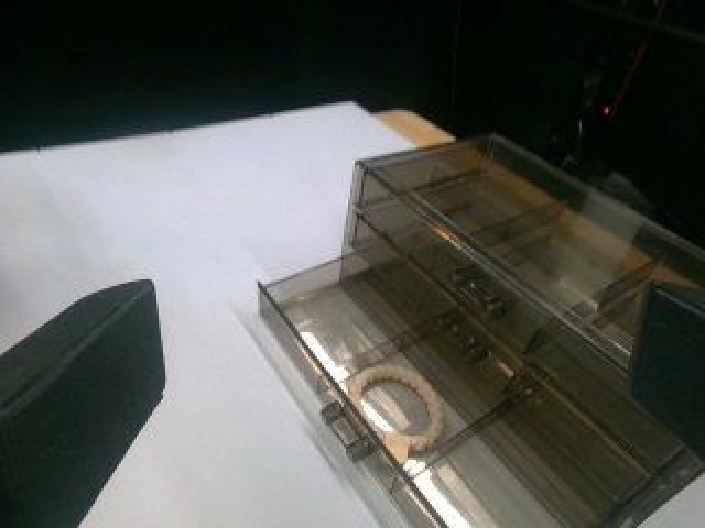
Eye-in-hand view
How much distance lies between the spot at pixel column 620, row 251 and the drawer seen at column 318, row 320, point to point?
Answer: Roughly 20.1 cm.
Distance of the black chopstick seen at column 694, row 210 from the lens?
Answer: The camera can't see the black chopstick from here.
